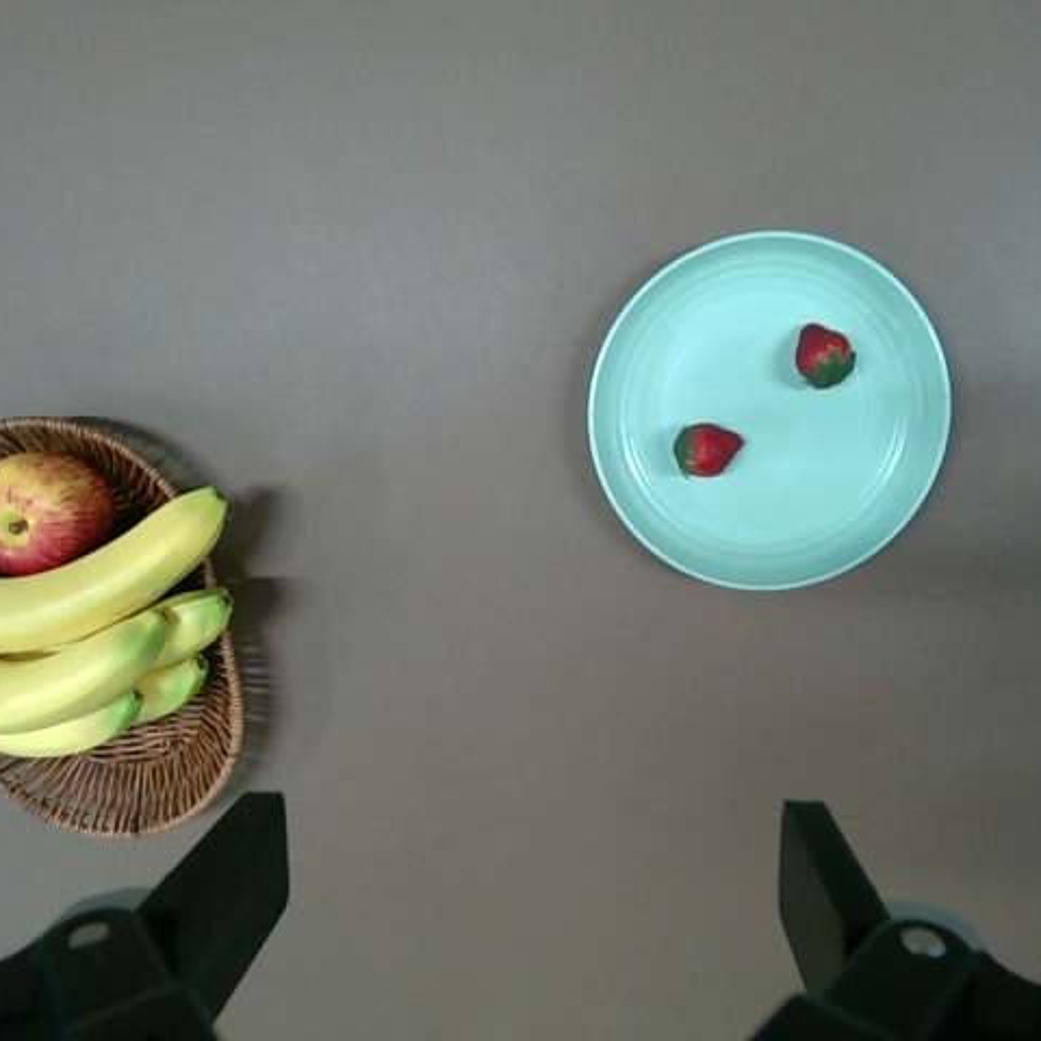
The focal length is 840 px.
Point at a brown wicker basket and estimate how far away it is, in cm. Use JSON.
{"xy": [150, 779], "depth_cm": 56.4}
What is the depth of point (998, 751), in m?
0.522
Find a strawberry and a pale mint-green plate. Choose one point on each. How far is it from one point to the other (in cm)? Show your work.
Strawberry: at (703, 450), depth: about 46.6 cm
Pale mint-green plate: at (833, 467), depth: about 48.6 cm
Gap across the image: about 7.9 cm
Depth gap = 48.6 - 46.6 = 2.0 cm
Straight-line distance = sqrt(gap across the image^2 + depth gap^2) = sqrt(7.9^2 + 2.0^2) = 8.1 cm
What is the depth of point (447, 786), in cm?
56.3
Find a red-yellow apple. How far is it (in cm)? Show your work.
Pixel: (33, 510)
Edge pixels: (9, 455), (63, 562)
Apparent span = sqrt((63 - 9)^2 + (562 - 455)^2) = 120 px
Actual span: about 6.6 cm
Distance from the camera = focal length * actual span / apparent span = 840 * 6.6 / 120 = 46.2 cm
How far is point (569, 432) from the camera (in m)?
0.505
